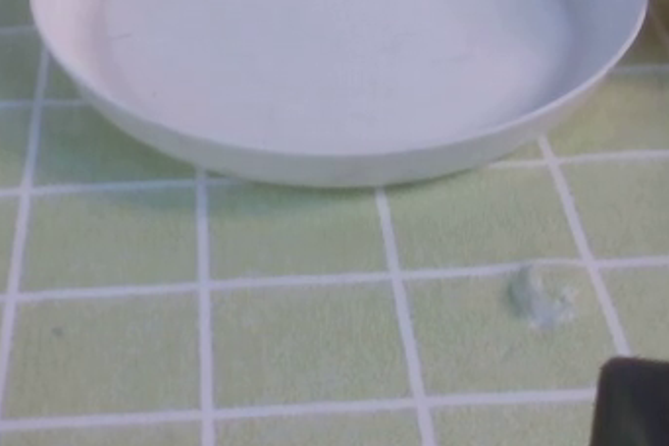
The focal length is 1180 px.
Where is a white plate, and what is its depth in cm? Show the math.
Pixel: (122, 85)
Opposite edges: (32, 7), (646, 7)
Size in the image = 646 − 32 = 614 px
Physical size ≈ 17.8 cm
Distance = focal length × physical size ÷ size in the image = 1180 × 17.8 ÷ 614 = 34.2 cm
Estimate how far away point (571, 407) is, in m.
0.264
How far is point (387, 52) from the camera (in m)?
0.361
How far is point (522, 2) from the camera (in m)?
0.375
